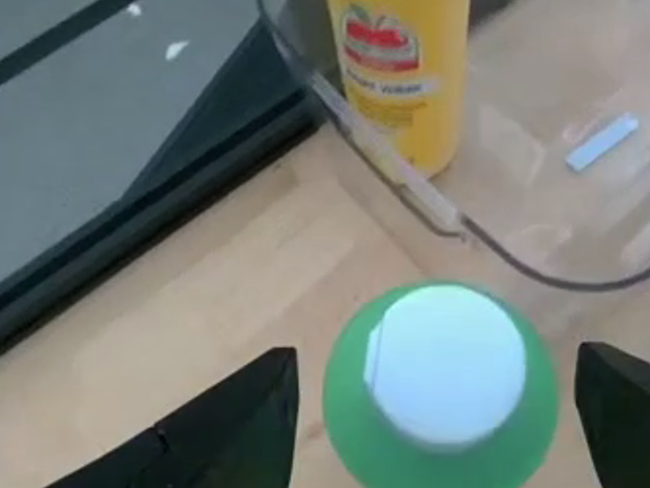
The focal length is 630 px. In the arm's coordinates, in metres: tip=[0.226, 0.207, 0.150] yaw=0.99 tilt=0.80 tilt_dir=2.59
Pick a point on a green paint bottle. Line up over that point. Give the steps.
Green paint bottle: pixel (438, 408)
Where the gripper would land: (432, 364)
Gap right in the picture ≈ 0.000 m
Gap up in the picture ≈ -0.008 m
Picture right, in the arm's axes = (cos(yaw), sin(yaw)) = (cos(0.99), sin(0.99)) = (0.549, 0.836)
Picture up, in the arm's axes = (-sin(yaw), cos(yaw)) = (-0.836, 0.549)
Move = gap right · picture right + gap up · picture up = 0.000 · (0.549, 0.836) + (-0.008) · (-0.836, 0.549) = (0.007, -0.004) m
New position = tip + move = (0.226, 0.207) + (0.007, -0.004) = (0.233, 0.203) m
Distance to move = √(0.007² + (-0.004)²) = 0.008 m
Lined up before the move (within 0.02 m)? 0.008 < 0.02, so yes
